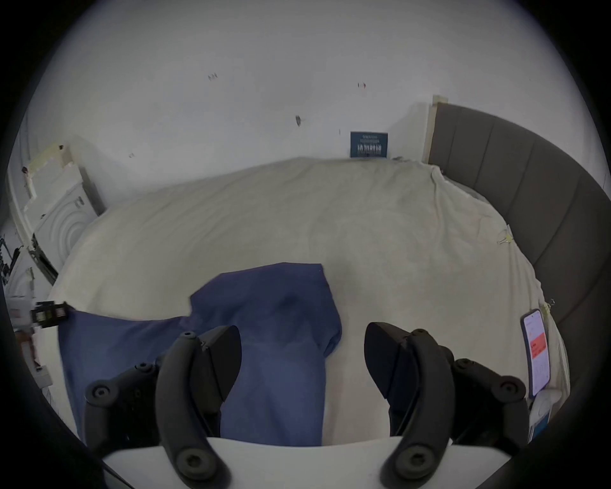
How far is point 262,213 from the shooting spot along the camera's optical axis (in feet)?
1.379

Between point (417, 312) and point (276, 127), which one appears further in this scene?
point (276, 127)

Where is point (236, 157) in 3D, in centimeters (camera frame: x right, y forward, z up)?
(-32.3, 73.8, 40.6)

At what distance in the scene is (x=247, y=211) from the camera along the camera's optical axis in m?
0.437

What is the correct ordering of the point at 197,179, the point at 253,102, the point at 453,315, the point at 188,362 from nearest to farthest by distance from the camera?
the point at 188,362, the point at 453,315, the point at 253,102, the point at 197,179

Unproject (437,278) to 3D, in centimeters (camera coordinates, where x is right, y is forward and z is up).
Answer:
(21.4, 24.0, -5.5)

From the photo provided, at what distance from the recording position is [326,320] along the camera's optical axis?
0.692 feet

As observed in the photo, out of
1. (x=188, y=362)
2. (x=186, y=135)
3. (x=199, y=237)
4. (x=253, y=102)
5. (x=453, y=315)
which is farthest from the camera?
(x=186, y=135)

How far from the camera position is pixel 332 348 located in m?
0.191

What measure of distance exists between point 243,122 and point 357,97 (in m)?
0.491

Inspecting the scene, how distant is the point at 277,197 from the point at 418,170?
0.516 metres

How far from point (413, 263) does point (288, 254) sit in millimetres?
216

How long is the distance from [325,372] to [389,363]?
0.410 ft

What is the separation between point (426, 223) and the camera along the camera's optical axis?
334 mm

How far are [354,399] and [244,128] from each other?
902 mm

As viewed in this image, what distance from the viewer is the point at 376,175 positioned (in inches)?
21.29

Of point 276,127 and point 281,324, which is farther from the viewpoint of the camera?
point 276,127

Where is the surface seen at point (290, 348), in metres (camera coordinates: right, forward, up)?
(-0.018, 0.188, -0.121)

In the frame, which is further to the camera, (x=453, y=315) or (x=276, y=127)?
(x=276, y=127)

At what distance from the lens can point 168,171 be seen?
74.3 centimetres

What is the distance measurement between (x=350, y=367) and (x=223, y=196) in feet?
1.817

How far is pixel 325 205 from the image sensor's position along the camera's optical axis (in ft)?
1.384

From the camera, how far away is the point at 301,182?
535mm
